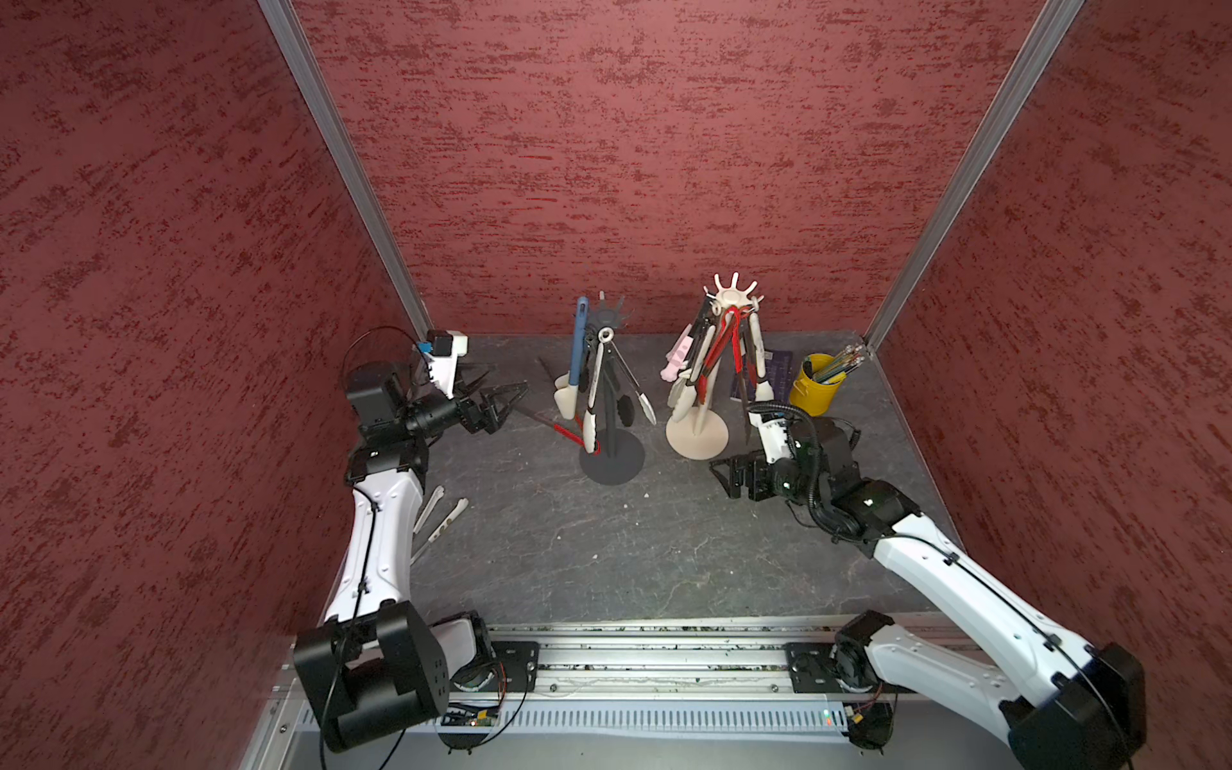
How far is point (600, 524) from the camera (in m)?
0.910
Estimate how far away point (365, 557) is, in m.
0.452
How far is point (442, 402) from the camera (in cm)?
65.7
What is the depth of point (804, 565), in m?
0.863
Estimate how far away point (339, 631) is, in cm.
40.9
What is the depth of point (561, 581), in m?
0.845
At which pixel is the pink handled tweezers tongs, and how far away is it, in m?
(676, 359), 0.800 m
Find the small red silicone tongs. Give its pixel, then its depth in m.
(735, 312), 0.705 m
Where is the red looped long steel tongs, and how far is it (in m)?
(741, 314), 0.722 m
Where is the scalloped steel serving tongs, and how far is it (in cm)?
(683, 391), 82.2 cm
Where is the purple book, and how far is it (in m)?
(779, 367), 1.160 m
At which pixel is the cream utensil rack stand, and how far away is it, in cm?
(697, 434), 103.8 cm
